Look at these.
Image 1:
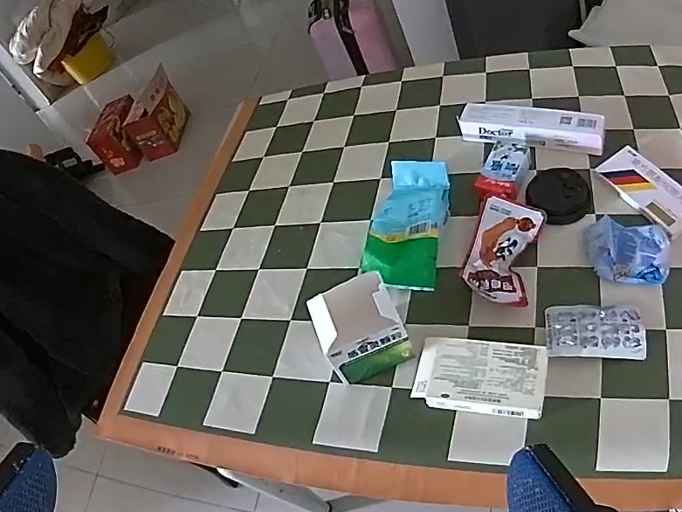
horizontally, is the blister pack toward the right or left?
Right.

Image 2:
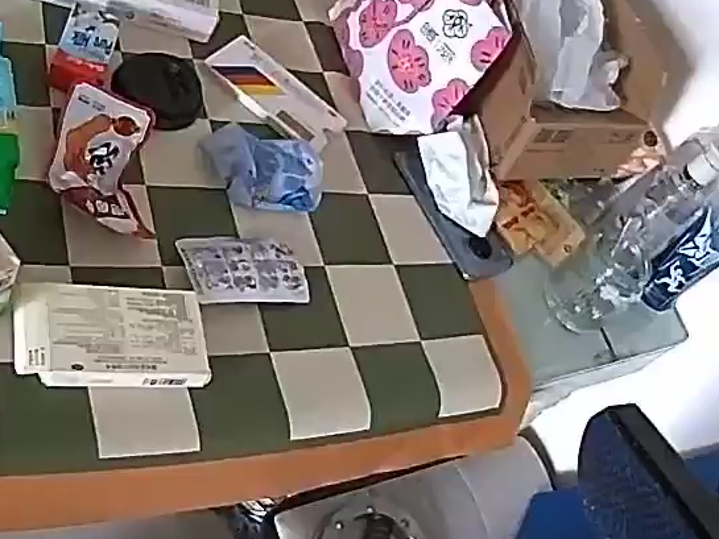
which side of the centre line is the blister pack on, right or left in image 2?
Left.

